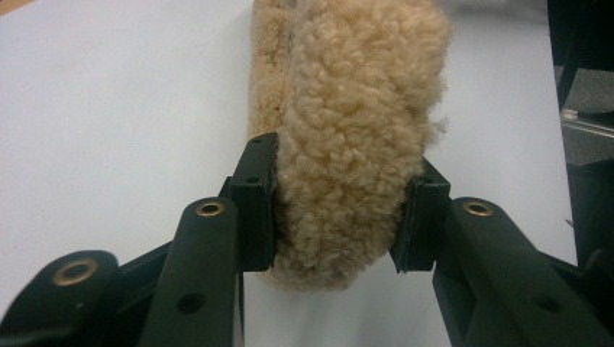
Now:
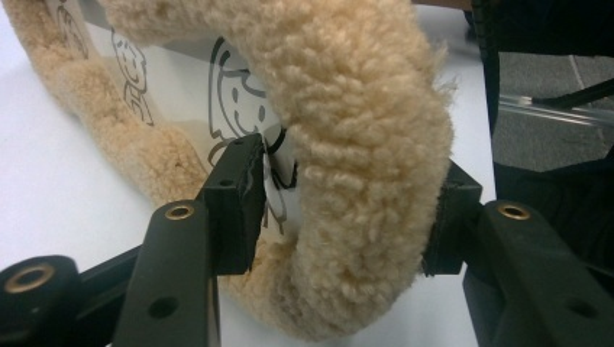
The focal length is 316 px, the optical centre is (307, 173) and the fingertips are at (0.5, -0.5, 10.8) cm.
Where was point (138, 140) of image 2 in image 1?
[265, 78]
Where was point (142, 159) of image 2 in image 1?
[257, 92]
